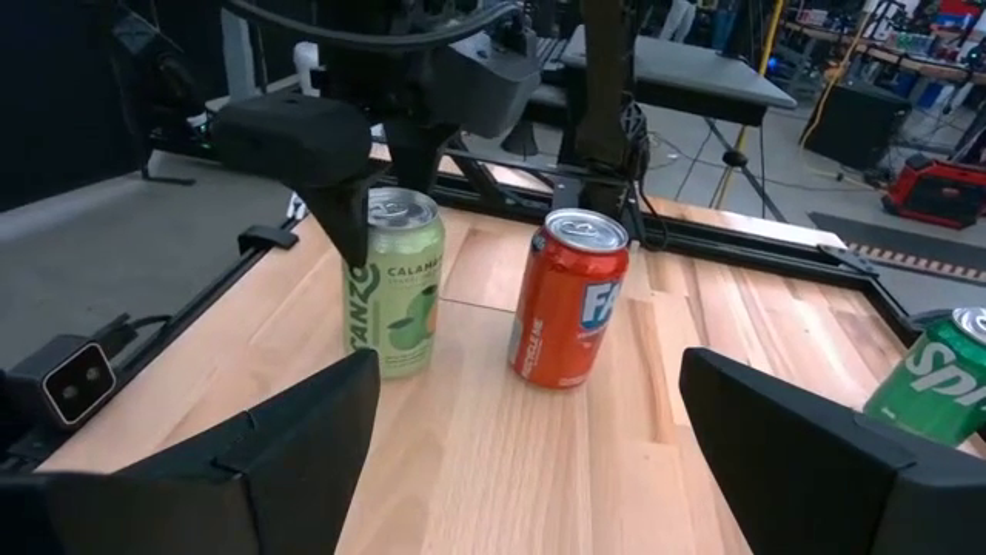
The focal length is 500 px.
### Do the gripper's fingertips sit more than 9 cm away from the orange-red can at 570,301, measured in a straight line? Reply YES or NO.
YES

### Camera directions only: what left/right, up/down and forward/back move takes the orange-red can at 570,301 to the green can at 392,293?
Left by 11.0 cm, up by 0.5 cm and back by 1.3 cm

